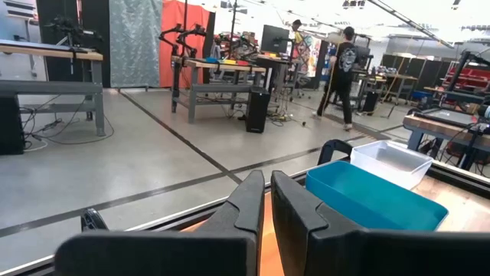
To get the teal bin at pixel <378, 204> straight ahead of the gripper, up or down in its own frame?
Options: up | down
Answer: down
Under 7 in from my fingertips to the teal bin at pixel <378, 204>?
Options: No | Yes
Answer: No
